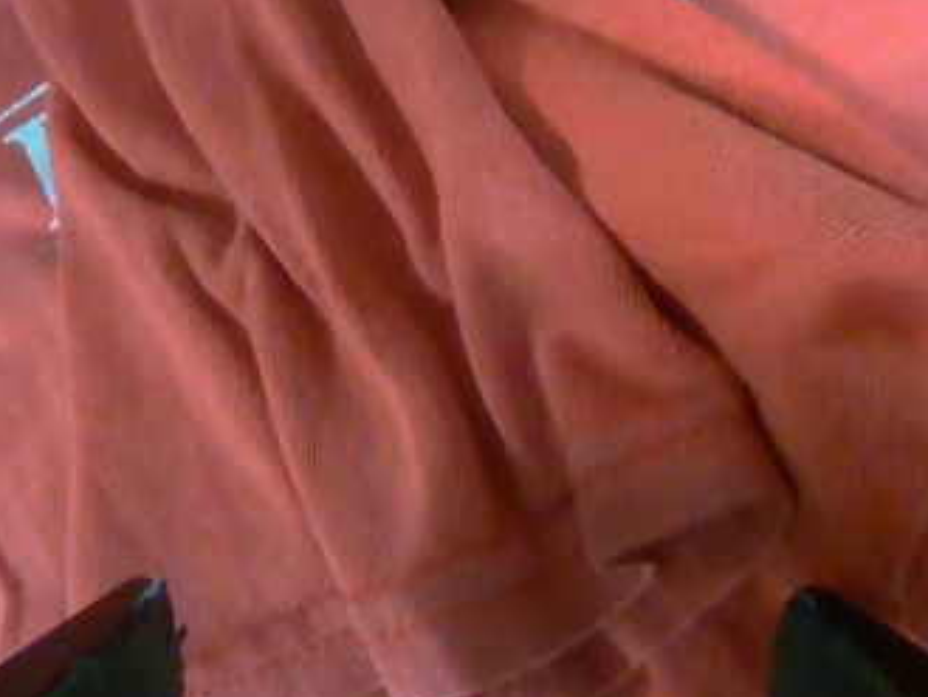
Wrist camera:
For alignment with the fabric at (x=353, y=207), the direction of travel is left.
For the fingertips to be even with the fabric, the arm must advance 5cm.
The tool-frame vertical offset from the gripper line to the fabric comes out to 3cm up.
